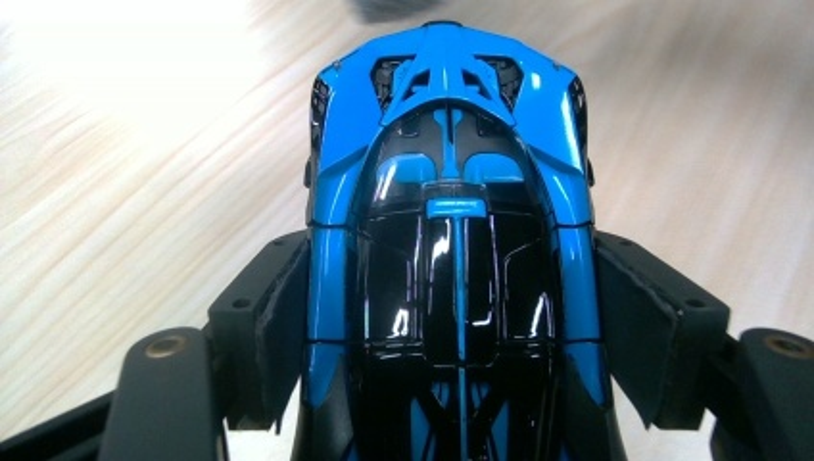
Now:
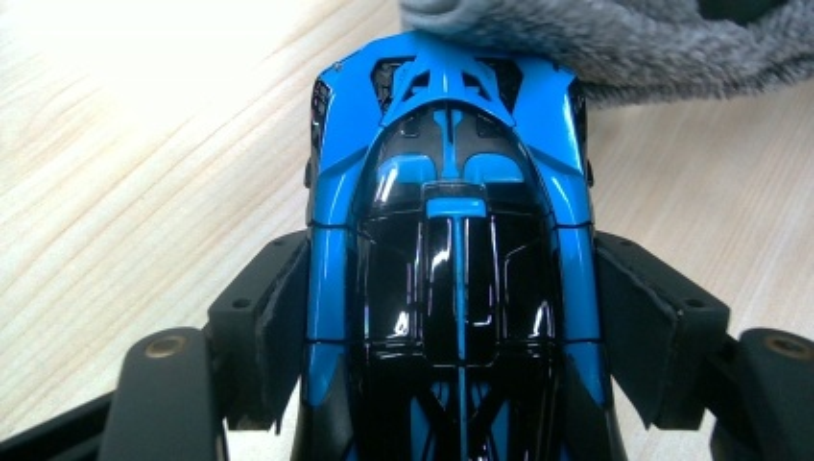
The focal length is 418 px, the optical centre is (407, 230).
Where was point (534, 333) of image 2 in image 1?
moved
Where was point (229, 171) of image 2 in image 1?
[215, 198]
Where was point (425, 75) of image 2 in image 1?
moved
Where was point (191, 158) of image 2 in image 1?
[180, 187]
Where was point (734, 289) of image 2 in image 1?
hidden
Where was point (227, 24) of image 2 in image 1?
[212, 63]
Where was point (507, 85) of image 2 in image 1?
moved
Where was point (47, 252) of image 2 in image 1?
[46, 277]
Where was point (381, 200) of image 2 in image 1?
moved
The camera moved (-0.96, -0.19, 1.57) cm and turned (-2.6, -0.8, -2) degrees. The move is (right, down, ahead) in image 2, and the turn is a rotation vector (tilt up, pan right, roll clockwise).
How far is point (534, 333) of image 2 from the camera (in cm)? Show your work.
Match in image 1: it moved, so can't triangulate
Estimated depth ≈ 7.6 cm
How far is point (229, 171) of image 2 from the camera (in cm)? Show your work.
Match in image 1: (215, 198)
Lens distortion: small
Without the rotation = (215, 198) rotated by (2.6, 0.8, 2) degrees = (223, 173)
Shift in x = 223 - 229 = -6 px, too small to triangulate
Estimated depth ≈ 17.3 cm
